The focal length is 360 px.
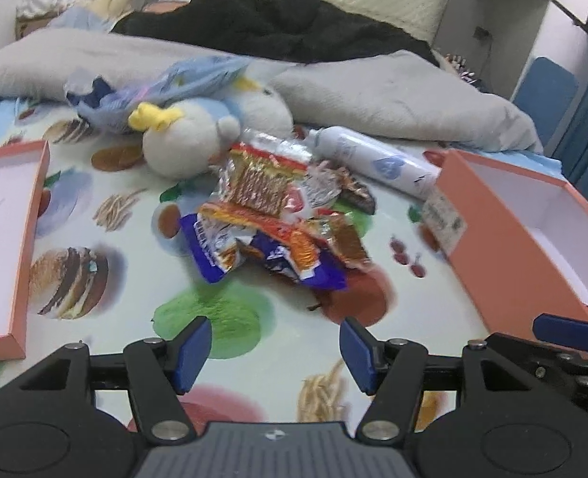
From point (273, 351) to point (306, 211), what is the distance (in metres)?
0.182

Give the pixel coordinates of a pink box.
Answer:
(511, 208)

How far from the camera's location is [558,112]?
141.4 centimetres

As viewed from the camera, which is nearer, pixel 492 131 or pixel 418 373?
pixel 418 373

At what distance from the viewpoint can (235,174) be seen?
0.396m

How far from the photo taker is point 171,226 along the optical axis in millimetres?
367

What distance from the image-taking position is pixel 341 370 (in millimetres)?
284

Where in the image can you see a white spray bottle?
[372, 163]

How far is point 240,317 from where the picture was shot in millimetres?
303

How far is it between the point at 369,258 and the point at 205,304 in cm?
19.4

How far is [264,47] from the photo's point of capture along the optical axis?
64.8 centimetres

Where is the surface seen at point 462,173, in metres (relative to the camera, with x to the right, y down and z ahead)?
(0.215, -0.084, 0.413)

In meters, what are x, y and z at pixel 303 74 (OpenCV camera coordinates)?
(0.021, -0.301, 0.607)

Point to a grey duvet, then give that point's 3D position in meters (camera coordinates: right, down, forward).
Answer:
(372,84), at (0.170, -0.329, 0.699)

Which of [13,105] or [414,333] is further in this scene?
[13,105]

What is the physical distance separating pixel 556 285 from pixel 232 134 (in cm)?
38.8

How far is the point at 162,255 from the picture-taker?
1.102ft

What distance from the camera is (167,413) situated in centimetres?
6.4

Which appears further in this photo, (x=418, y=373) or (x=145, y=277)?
(x=145, y=277)

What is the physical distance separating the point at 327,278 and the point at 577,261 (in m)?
0.524
